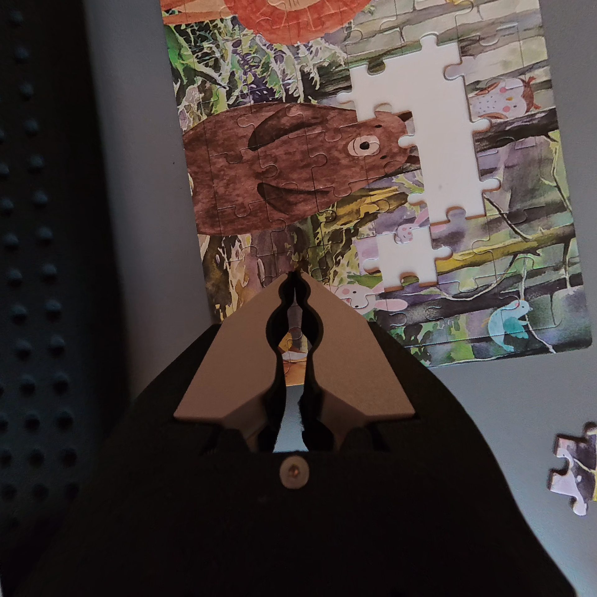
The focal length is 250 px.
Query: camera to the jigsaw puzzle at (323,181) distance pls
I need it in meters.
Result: 0.153m
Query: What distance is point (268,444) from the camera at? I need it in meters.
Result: 0.158m
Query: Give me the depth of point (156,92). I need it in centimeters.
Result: 16.2cm
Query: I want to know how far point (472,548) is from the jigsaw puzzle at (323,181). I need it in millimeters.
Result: 159mm
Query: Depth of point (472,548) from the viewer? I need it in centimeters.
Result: 4.1cm
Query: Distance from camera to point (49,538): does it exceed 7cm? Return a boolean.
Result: True
